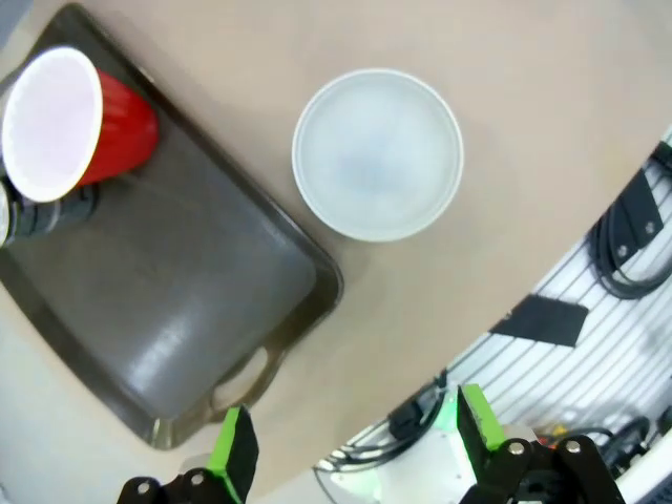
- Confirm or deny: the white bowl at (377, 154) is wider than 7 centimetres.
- Yes.
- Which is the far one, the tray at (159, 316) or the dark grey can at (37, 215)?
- The tray.
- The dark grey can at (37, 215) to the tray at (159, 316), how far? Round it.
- About 15 centimetres.
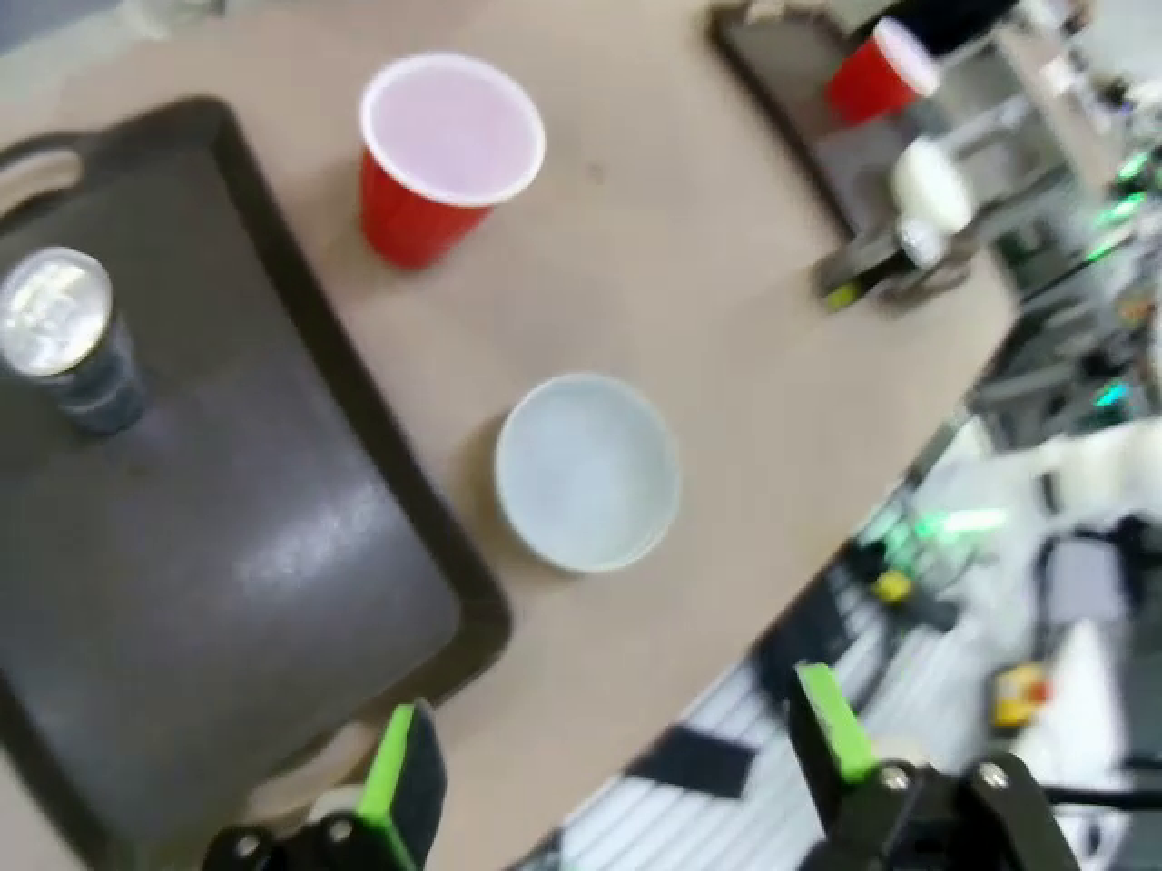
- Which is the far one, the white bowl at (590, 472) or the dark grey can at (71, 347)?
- The white bowl.
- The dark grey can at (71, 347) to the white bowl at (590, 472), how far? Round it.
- About 29 centimetres.
